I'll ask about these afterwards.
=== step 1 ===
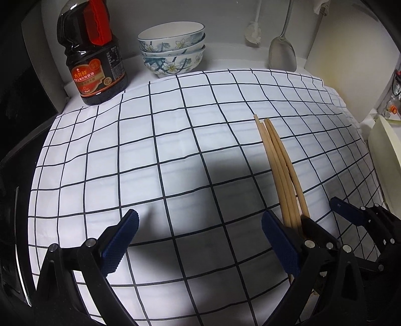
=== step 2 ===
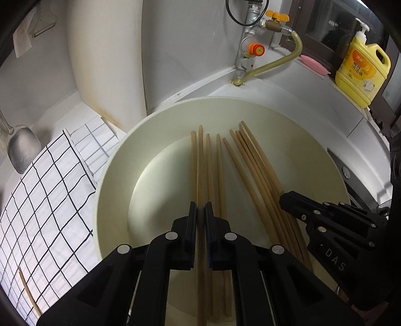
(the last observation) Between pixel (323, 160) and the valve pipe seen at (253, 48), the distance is 264 mm.
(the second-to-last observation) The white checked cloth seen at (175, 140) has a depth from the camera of 175 mm.
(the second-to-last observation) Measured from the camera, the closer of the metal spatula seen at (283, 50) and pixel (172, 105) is pixel (172, 105).
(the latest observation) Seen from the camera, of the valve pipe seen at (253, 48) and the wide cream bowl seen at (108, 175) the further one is the valve pipe.
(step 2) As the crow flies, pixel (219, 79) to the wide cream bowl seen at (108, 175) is 336 mm.
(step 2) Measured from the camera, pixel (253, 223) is 164 mm away.
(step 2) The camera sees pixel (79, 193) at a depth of 172 mm.
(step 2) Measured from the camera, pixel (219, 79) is 333 mm away.
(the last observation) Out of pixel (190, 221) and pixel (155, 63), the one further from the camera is pixel (155, 63).
